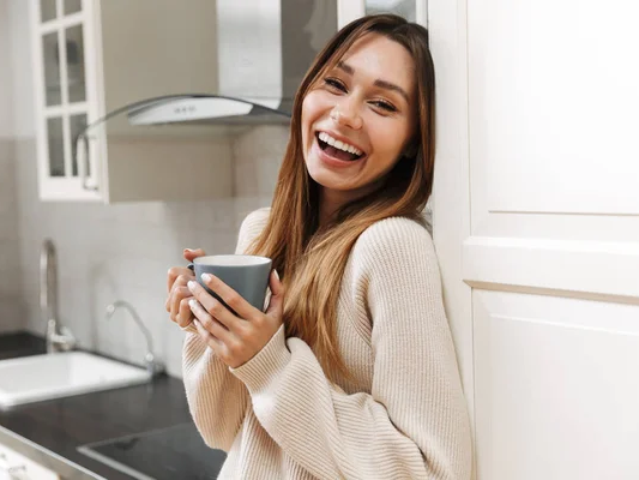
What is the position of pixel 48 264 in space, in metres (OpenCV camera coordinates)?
(-0.98, 0.09, 3.05)

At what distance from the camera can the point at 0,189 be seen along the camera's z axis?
344 centimetres

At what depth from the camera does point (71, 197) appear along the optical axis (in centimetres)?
240

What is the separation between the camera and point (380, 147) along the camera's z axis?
3.73 ft

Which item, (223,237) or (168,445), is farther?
(223,237)

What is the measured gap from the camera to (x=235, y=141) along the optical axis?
2.35 m

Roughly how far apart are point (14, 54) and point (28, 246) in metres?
0.78

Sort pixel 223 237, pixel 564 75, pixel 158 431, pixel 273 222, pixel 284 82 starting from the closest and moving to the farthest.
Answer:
pixel 564 75 → pixel 273 222 → pixel 284 82 → pixel 158 431 → pixel 223 237

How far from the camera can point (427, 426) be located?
1.01 metres

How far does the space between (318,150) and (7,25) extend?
2.67 meters

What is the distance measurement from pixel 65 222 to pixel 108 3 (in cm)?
129

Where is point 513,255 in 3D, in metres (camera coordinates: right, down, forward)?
(0.22, 0.02, 0.94)

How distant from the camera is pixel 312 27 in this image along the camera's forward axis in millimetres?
1565

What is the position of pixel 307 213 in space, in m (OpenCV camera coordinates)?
(-0.02, -0.04, 1.30)

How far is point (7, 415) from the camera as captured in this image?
2.18 m

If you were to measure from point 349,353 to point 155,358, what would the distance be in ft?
5.42

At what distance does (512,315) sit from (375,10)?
0.47 metres

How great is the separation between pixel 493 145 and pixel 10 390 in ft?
7.09

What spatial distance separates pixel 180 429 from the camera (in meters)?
2.04

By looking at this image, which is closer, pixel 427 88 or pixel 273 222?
pixel 427 88

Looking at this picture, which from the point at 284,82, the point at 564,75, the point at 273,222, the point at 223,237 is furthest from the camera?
the point at 223,237

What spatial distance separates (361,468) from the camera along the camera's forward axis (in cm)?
103

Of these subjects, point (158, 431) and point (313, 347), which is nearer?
point (313, 347)
